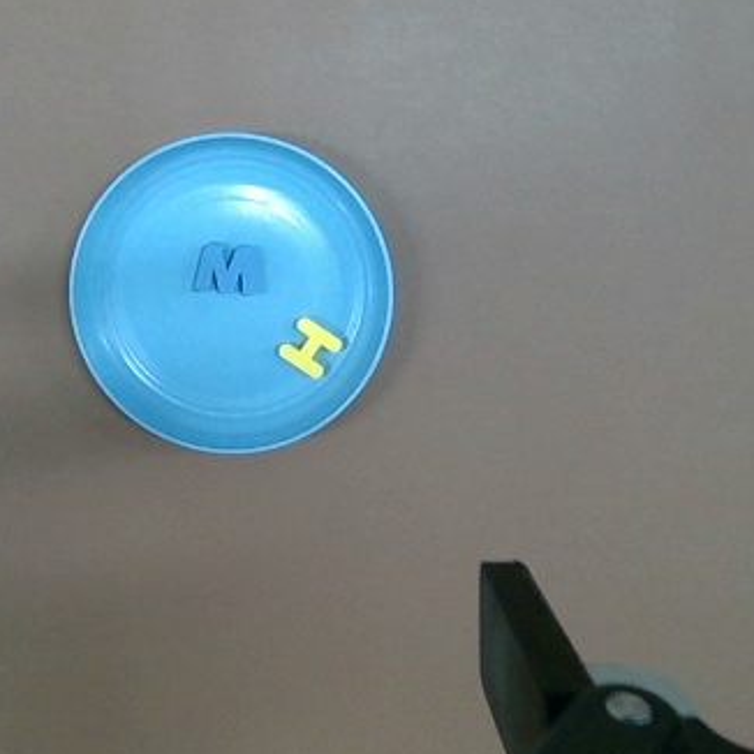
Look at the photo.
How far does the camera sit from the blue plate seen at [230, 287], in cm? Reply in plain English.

I'd say 55.9 cm.

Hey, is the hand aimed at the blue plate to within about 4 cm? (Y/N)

Y.

